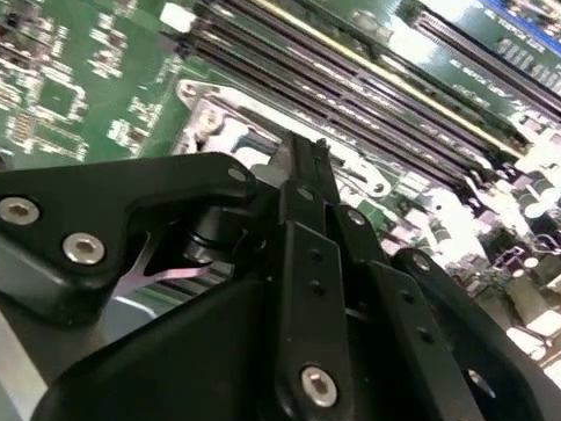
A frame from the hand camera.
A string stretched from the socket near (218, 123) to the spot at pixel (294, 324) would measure 5.0 inches.
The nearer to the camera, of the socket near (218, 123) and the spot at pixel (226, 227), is the spot at pixel (226, 227).
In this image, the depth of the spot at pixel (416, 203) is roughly 8.5 inches.
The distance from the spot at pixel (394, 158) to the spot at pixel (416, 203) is 1.2 inches.
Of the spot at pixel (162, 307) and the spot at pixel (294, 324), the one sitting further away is the spot at pixel (162, 307).
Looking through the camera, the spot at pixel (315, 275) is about 3.4 inches away.
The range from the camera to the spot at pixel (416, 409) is 2.8 inches.
